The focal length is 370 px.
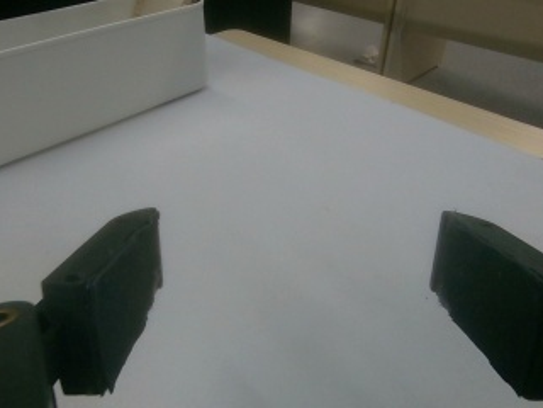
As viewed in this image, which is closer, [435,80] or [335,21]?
[435,80]

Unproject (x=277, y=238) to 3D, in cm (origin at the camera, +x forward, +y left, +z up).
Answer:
(25.9, -0.4, -2.4)

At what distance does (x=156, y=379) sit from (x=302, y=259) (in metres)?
0.11

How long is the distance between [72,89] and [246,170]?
0.18 m

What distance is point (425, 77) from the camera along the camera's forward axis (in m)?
2.03

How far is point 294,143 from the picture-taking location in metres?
0.35

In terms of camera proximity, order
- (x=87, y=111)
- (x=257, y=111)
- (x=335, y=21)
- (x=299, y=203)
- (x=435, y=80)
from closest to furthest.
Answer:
(x=299, y=203) < (x=87, y=111) < (x=257, y=111) < (x=435, y=80) < (x=335, y=21)

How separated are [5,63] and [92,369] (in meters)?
0.32

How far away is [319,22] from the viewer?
2.68 meters

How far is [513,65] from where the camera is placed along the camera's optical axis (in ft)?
6.95

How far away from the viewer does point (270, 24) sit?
4.416 ft

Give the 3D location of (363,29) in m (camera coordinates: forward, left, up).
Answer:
(2.540, -0.633, 1.196)

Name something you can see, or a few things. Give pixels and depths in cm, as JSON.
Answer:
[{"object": "bin", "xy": [56, 84], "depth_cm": 31.7}]

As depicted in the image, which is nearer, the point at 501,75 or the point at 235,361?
the point at 235,361

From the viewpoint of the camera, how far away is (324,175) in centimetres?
31.1

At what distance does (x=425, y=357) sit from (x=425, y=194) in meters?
0.14

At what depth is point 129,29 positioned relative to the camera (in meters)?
0.34

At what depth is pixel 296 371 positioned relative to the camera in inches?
7.48
